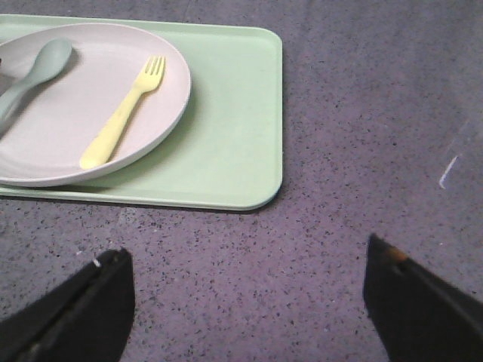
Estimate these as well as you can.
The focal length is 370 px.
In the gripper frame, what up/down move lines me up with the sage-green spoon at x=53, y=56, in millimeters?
The gripper should go 45mm up.
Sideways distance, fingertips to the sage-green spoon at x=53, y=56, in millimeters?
About 214mm to the left, I think.
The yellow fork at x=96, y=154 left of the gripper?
yes
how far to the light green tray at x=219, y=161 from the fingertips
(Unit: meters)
roughly 0.222m
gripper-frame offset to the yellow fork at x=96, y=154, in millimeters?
Move the gripper 129mm to the left, 29mm down and 211mm forward.
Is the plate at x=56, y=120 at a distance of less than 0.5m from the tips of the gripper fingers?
yes
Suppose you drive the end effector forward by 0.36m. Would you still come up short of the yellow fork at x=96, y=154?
no
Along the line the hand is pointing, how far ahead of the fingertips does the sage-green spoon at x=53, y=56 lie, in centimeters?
About 33.9cm.
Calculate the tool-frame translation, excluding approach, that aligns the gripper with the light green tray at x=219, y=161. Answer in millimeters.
You'd move 23mm to the left and 37mm down.
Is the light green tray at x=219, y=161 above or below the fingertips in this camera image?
In the camera image, the light green tray at x=219, y=161 is above the fingertips.
